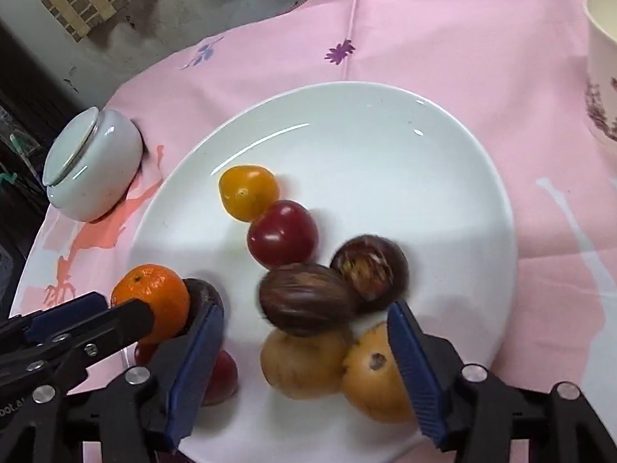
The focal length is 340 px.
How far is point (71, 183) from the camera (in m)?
0.297
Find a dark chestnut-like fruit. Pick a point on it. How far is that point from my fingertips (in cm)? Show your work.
Where the fingertips would meet: pixel (310, 316), depth ~ 12.9 cm
Dark chestnut-like fruit: pixel (303, 298), depth ~ 14.1 cm
Forward = object depth - fingertip depth = 14.1 - 12.9 = 1.2 cm
Right of the fingertips ~ -0.3 cm
Down from the fingertips ~ -0.4 cm
Total distance = sqrt(forward**2 + right**2 + down**2) = sqrt(1.2**2 + (-0.3)**2 + (-0.4)**2) = 1.3 cm
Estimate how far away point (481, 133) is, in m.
0.195
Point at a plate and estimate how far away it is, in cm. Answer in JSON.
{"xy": [373, 158], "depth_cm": 21.4}
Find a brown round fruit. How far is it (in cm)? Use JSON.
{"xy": [373, 388], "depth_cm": 12.2}
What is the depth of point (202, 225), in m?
0.255
